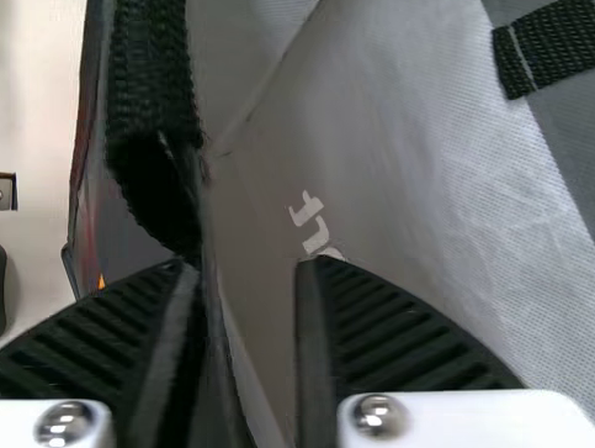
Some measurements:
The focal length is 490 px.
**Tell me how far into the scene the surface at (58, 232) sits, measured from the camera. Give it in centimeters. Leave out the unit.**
44.0

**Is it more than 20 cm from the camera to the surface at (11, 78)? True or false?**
True.

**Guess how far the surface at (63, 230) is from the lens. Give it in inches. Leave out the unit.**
17.4

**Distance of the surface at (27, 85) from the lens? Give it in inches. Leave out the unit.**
18.7

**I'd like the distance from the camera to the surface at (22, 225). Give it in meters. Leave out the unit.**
0.430

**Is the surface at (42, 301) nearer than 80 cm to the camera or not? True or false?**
True.

